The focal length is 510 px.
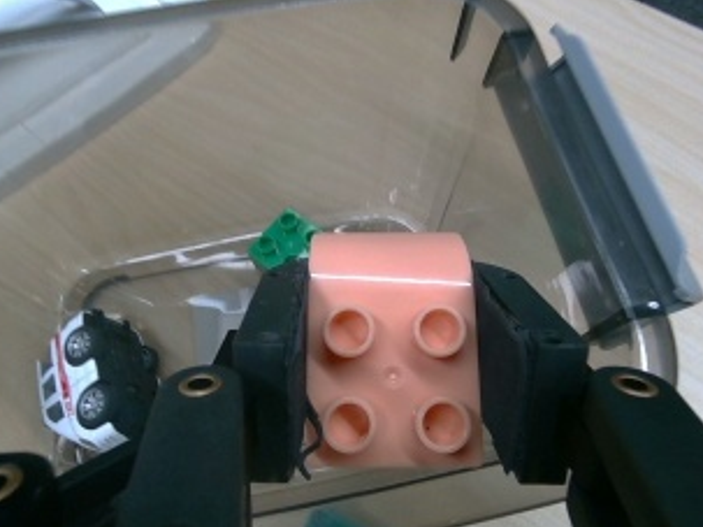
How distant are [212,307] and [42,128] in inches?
4.32

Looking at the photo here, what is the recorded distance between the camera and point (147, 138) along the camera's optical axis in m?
0.21

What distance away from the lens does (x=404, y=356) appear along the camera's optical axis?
0.317 ft

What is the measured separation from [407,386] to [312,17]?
13.7 cm

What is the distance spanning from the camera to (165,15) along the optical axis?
16.8 cm

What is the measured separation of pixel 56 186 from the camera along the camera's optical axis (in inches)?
8.66

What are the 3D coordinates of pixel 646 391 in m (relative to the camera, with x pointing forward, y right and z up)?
(0.070, 0.041, -0.018)

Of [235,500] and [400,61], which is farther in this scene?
[400,61]

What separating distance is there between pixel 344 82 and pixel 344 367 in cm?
14.2

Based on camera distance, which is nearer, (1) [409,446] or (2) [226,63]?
(1) [409,446]

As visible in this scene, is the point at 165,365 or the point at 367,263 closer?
the point at 367,263

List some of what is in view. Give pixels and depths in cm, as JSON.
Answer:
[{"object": "green brick", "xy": [281, 237], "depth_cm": 25.0}, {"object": "pink brick", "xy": [388, 349], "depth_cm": 9.7}, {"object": "toy car", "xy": [91, 377], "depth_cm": 19.7}]

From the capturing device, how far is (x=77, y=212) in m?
0.24

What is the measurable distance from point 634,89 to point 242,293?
0.888ft

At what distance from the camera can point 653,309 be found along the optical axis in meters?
0.12

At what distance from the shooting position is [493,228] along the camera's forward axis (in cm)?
19.2

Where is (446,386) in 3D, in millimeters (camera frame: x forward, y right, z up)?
(96, 18, -23)

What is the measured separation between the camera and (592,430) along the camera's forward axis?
0.07 meters
